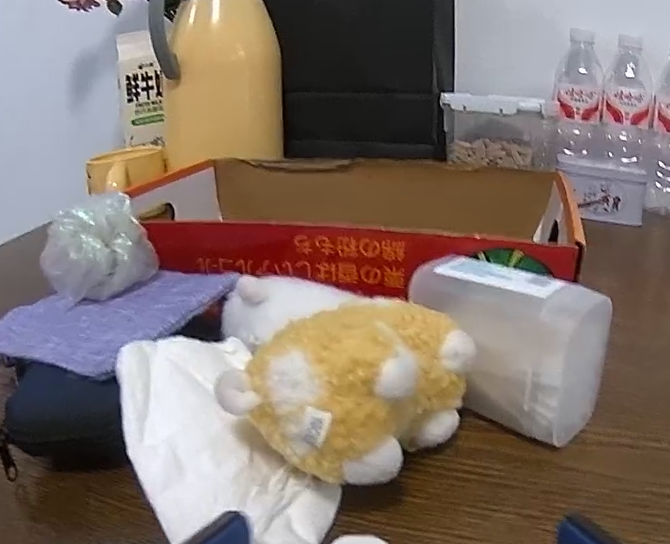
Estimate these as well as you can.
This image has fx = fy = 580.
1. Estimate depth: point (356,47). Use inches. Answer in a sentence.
In this image, the depth of point (356,47) is roughly 26.8in.
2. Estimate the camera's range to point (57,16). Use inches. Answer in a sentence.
Seen from the camera, point (57,16) lies at a depth of 37.9in.
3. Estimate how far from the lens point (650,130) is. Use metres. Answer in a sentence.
In camera coordinates, point (650,130) has a depth of 0.627m.
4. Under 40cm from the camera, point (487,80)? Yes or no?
No.
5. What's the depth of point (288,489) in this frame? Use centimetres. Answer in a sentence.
Point (288,489) has a depth from the camera of 19.1cm.
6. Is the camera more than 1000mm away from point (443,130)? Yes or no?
No.
